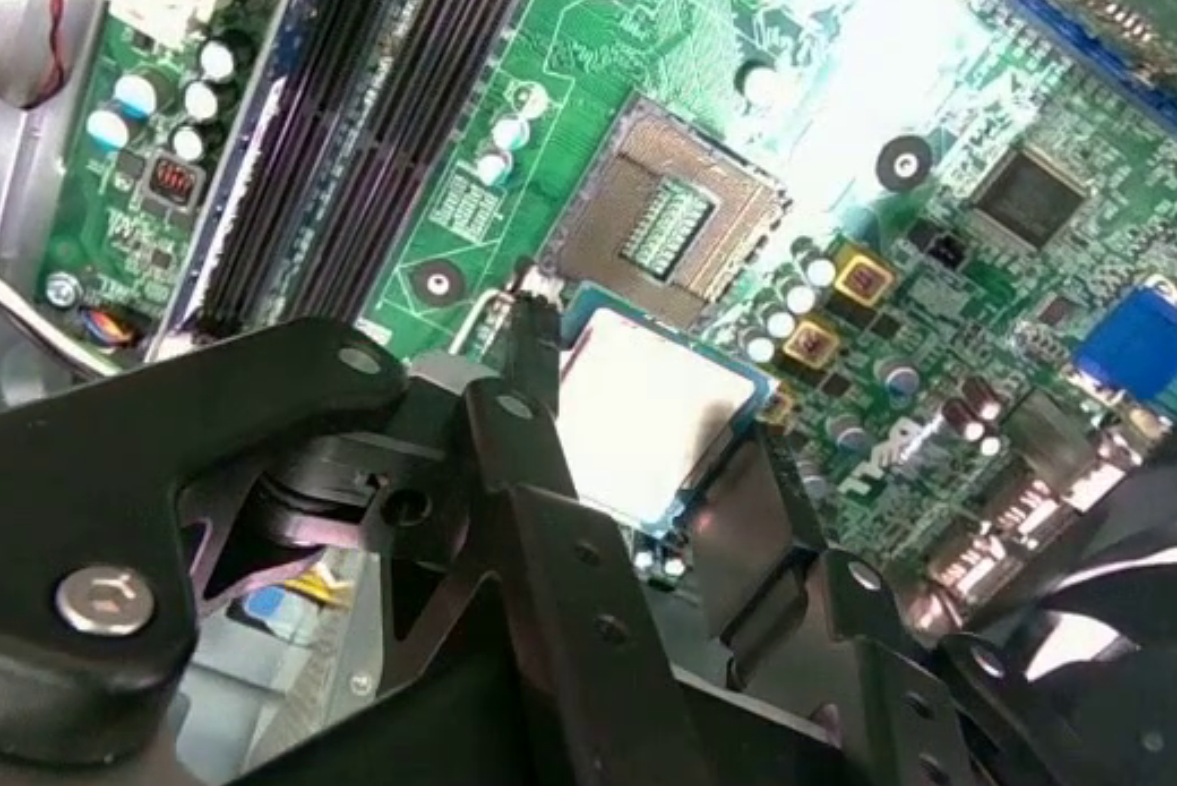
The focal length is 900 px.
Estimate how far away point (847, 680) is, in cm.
9.8
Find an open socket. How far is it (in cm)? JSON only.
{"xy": [680, 214], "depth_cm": 19.6}
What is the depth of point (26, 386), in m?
0.23
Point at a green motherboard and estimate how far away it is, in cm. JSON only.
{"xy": [598, 44], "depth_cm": 17.9}
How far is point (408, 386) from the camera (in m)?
0.12
